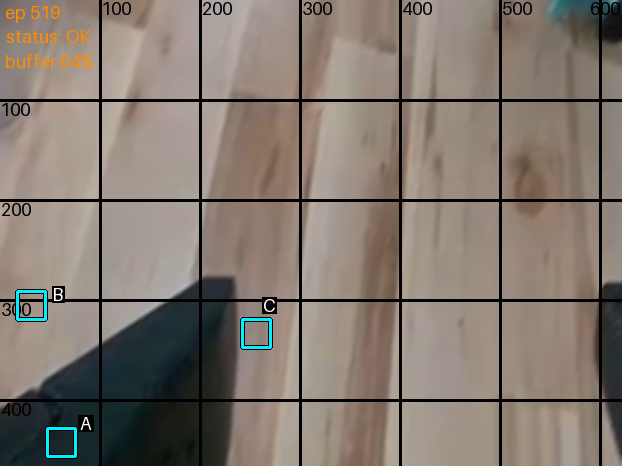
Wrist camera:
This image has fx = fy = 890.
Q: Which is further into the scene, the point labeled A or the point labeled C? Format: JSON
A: {"estimate": "point labeled C"}
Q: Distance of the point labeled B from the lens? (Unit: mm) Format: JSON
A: {"estimate_mm": 344}
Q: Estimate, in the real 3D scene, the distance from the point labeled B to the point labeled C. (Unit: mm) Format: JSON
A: {"estimate_mm": 88}
